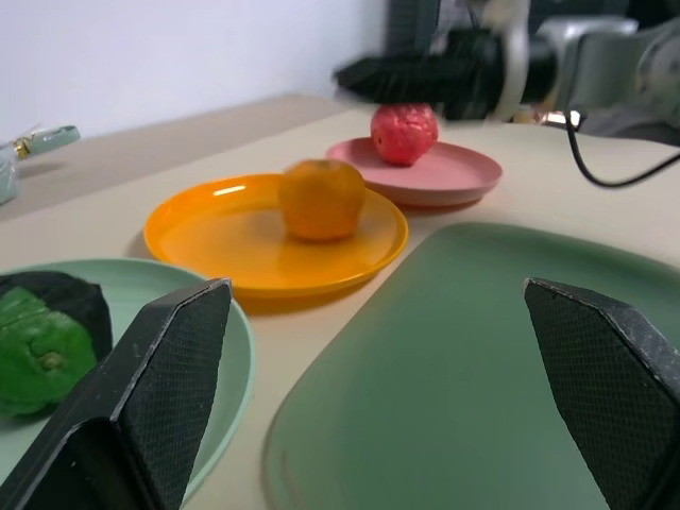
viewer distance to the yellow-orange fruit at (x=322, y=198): 31 cm
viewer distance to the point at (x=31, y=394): 16 cm
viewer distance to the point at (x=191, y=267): 28 cm
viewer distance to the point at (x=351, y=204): 32 cm
